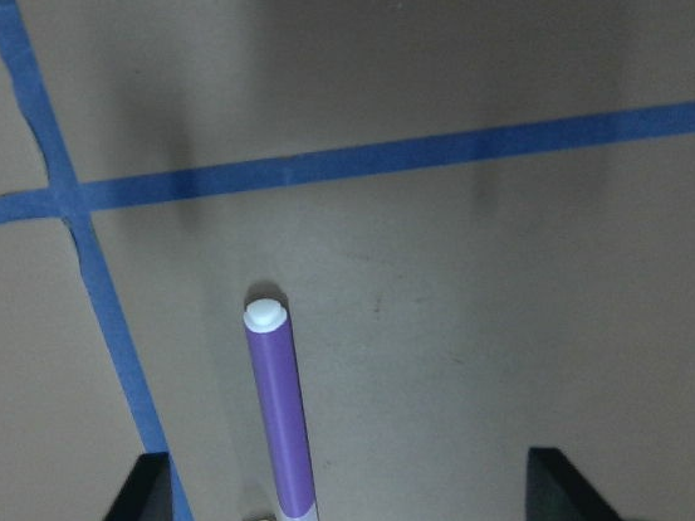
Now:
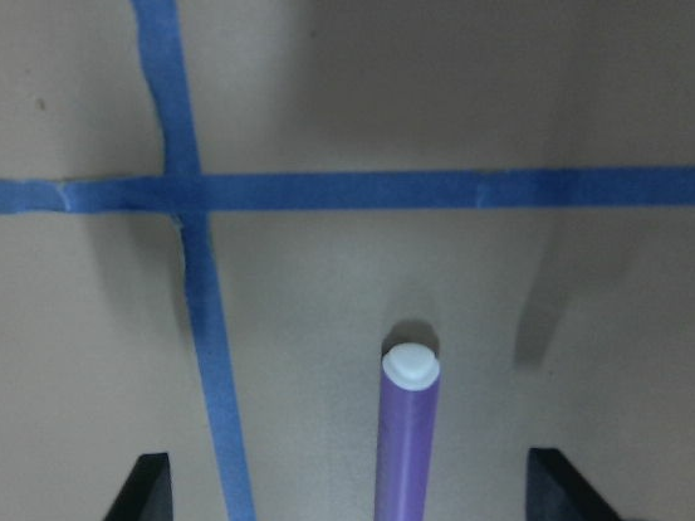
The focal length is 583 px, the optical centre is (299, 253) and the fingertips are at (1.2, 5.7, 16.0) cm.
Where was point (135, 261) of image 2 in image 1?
[38, 258]
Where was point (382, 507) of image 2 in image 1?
[270, 439]
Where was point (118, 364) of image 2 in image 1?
[40, 347]
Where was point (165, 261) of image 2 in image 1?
[62, 255]
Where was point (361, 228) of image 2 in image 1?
[206, 211]
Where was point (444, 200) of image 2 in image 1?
[261, 182]
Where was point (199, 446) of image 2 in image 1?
[118, 411]
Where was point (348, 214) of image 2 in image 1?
[194, 201]
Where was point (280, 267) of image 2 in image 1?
[153, 250]
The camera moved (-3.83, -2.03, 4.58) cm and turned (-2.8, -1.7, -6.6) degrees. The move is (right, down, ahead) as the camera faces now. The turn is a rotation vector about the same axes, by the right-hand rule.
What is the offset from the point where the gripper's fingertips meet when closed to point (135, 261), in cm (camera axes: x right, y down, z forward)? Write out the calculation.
Match in image 1: (38, 258)
Lens distortion: small
Without the rotation = (38, 258) rotated by (2.8, 1.7, 6.6) degrees = (61, 201)
Disparity in x = 61 - 135 = -74 px
Pixels from centre = 61 - 299 = -238 px
Depth = (focal length * move right - pixels from centre * move ahead) / disparity = (583 * (-3.83) - (-238) * 4.58) / (-74) = (-2232.89 - (-1090.04)) / (-74) = -1142.85 / (-74) = 15.4 cm
Right of the camera = (x - centre x) * depth / focal length = (135 - 299) * 15.4 / 583 = -4.3 cm
Down from the camera = (y - centre y) * depth / focal length = (261 - 253) * 15.4 / 583 = 0.2 cm
From the fingertips = (right, down, depth) - fingertips = (-4.3, 0.2, 15.4) - (1.2, 5.7, 16.0) = (-5.5, -5.5, -0.6) cm
Is that point where the fingertips would close? no
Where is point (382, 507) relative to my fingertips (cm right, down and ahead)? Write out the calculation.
Match in image 1: (270, 439)
Lens distortion: small
Without the rotation = (270, 439) rotated by (2.8, 1.7, 6.6) degrees = (268, 404)
Disparity in x = 268 - 382 = -114 px
Pixels from centre = 268 - 299 = -31 px
Depth = (focal length * move right - pixels from centre * move ahead) / disparity = (583 * (-3.83) - (-31) * 4.58) / (-114) = (-2232.89 - (-141.98)) / (-114) = -2090.91 / (-114) = 18.3 cm
Right of the camera = (x - centre x) * depth / focal length = (382 - 299) * 18.3 / 583 = 2.6 cm
Down from the camera = (y - centre y) * depth / focal length = (507 - 253) * 18.3 / 583 = 8.0 cm
From the fingertips = (right, down, depth) - fingertips = (2.6, 8.0, 18.3) - (1.2, 5.7, 16.0) = (1.4, 2.3, 2.3) cm
Is that point where the fingertips would close? no
